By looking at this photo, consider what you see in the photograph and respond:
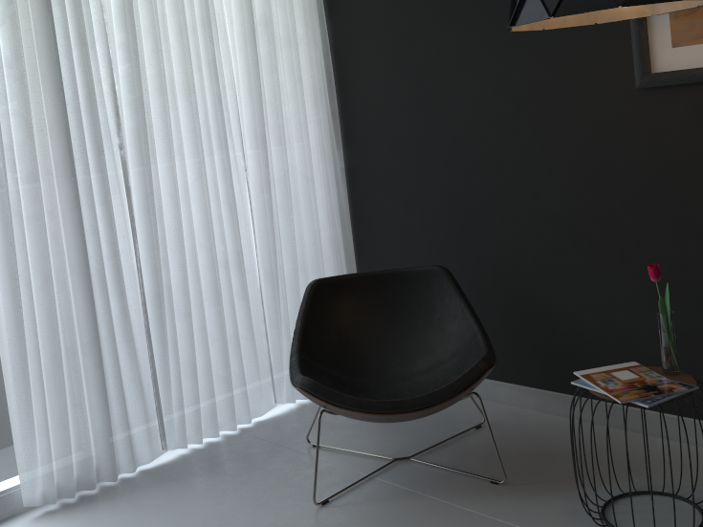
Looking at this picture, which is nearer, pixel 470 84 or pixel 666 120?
pixel 666 120

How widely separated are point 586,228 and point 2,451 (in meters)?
2.43

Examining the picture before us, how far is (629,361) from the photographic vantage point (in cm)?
337

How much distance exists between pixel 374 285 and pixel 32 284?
138 cm

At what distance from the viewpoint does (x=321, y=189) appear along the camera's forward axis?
417cm

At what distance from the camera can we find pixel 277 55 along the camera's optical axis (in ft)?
13.0

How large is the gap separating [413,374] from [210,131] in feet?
4.49

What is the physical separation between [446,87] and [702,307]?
4.58ft

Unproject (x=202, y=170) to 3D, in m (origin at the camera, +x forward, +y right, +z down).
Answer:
(3.65, -0.65, -0.41)

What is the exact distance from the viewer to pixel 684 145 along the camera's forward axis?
3.01 metres

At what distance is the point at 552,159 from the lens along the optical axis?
3.41 metres

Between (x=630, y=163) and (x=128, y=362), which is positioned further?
(x=128, y=362)

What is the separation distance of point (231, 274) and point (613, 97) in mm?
1821

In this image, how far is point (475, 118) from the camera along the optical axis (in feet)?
11.9

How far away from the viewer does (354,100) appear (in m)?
4.14

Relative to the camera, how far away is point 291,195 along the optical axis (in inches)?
158

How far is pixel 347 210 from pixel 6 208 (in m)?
1.77

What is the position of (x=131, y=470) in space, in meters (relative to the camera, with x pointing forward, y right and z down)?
(3.54, -0.90, 0.84)

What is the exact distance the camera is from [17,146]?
316 cm

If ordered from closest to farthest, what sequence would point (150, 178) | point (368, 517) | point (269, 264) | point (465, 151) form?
point (368, 517)
point (150, 178)
point (465, 151)
point (269, 264)

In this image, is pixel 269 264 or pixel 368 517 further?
pixel 269 264

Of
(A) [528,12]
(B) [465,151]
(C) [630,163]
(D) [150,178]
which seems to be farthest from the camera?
(B) [465,151]

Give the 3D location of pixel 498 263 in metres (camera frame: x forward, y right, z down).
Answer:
(3.72, 0.64, 0.00)
